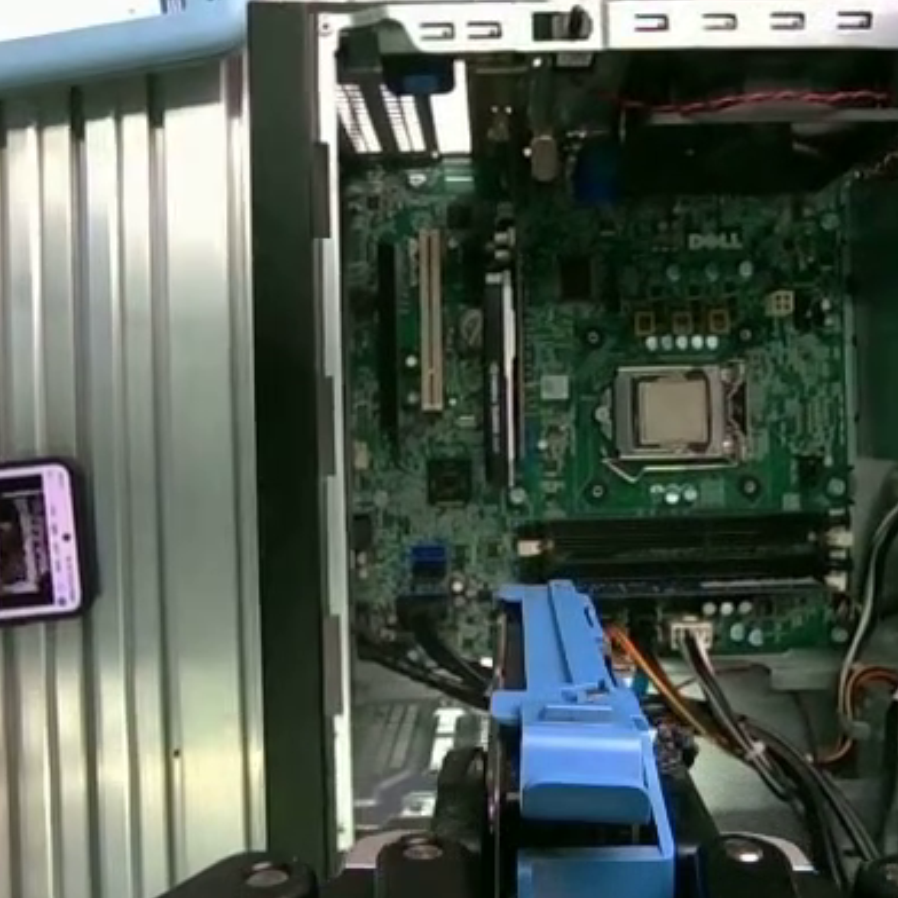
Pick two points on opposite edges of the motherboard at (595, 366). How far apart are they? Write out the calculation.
Physical size ≈ 19.1 cm
Edges: (594, 208), (598, 604)
Size in pixels = √((598 - 594)² + (604 - 208)²) = 396 px
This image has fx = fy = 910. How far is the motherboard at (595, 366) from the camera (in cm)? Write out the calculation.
Distance from the camera = focal length · physical size / size in pixels = 910 · 19.1 / 396 = 43.9 cm
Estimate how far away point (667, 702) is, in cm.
39.2
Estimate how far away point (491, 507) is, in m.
0.440
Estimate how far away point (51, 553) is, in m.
0.439
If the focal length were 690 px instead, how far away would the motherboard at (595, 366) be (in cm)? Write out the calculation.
Distance from the camera = focal length · physical size / size in pixels = 690 · 19.1 / 396 = 33.3 cm
